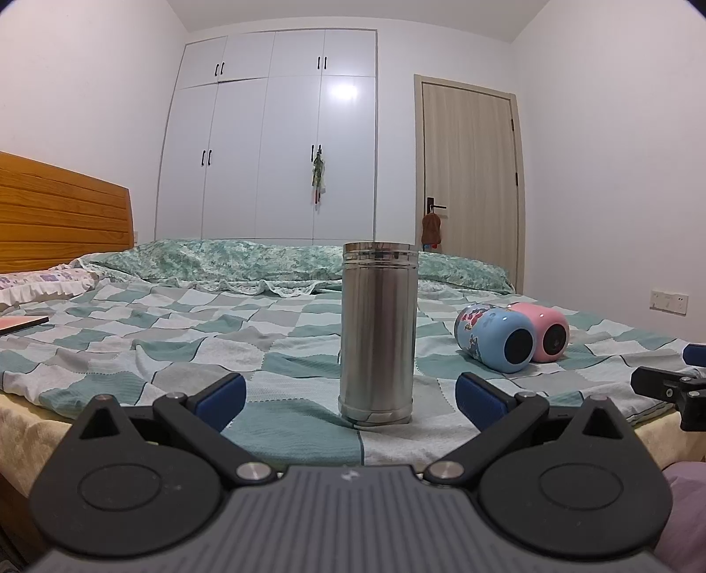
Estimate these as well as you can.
Tell me the distance from the viewpoint to the spot at <298, 351>.
Approx. 47cm.

Estimate depth: the spot at <337, 188>.
Approx. 231cm.

How far is the spot at <294, 63> from me, looking through this camera?
Approx. 217cm.

please estimate depth for the spot at <490, 158>
Approx. 233cm.

